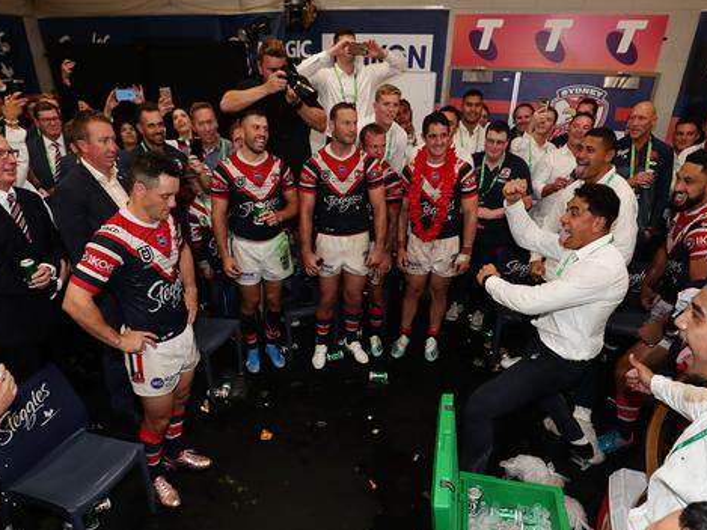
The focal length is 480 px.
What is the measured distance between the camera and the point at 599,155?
11.5 feet

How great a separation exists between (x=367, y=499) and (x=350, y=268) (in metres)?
1.77

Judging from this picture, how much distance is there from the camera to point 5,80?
8.84 metres

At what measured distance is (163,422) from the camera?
2.86m

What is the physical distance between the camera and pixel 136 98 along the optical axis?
5635 millimetres

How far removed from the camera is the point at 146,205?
8.30ft

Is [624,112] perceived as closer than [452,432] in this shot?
No

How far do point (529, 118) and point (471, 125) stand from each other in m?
0.71

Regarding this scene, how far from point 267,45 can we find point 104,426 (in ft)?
10.8

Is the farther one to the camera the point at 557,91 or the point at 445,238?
the point at 557,91

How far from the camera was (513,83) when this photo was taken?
292 inches

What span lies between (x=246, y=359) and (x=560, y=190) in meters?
3.15

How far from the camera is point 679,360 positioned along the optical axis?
2.74 metres

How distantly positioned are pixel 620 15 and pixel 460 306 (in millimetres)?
4889

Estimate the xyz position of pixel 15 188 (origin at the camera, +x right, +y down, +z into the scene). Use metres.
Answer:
(-2.09, -0.47, 2.96)

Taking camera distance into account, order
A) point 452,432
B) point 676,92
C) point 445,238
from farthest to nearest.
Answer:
point 676,92, point 445,238, point 452,432

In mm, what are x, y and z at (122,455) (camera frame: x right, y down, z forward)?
(-1258, 1039, 2622)

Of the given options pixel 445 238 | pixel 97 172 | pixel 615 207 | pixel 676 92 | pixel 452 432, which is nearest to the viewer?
pixel 452 432

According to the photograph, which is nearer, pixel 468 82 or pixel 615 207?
pixel 615 207

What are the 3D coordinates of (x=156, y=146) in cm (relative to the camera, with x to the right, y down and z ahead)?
(-177, -106, 430)

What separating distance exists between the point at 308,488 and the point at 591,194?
2494 mm

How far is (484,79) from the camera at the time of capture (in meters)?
7.51

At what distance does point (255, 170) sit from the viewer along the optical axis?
3717 millimetres
